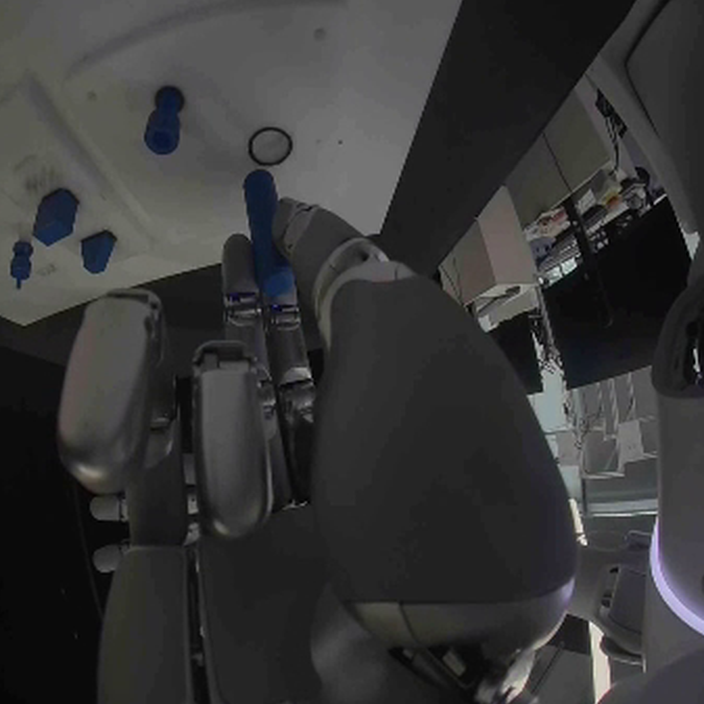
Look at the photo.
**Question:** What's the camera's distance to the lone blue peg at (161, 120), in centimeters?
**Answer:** That's 7.3 cm.

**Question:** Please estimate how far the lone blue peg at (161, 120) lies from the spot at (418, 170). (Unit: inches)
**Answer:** ~6.2 in

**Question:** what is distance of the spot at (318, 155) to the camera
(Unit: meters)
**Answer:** 0.141 m, roughly.

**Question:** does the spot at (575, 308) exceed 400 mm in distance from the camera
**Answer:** yes

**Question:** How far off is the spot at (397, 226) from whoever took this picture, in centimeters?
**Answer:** Close to 24.1 cm.

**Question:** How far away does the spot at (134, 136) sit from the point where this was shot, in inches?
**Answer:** 3.4 in, roughly.

